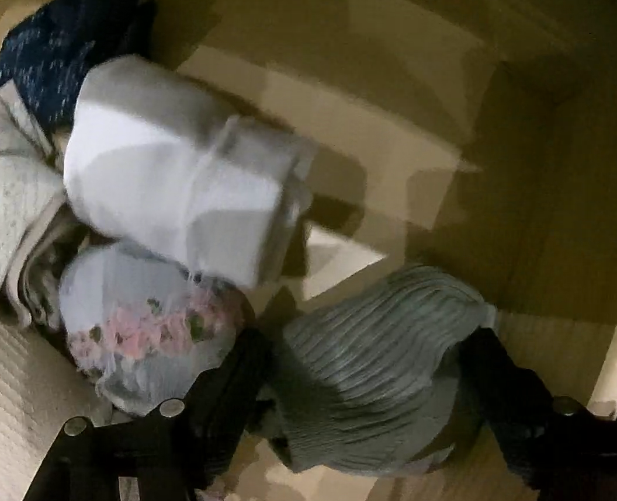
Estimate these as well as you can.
Depth reading at pixel [97, 112] (cm)? Approximately 9.2 centimetres.
camera to pixel [461, 145] distance pls
Answer in cm. Approximately 13.8 centimetres.
i need the depth for pixel [512, 284]
Answer in cm. It's about 13.5 centimetres away.
Please tell me the depth of pixel [463, 100] as seen from the camera. Answer in cm. Roughly 13.9 centimetres from the viewpoint.
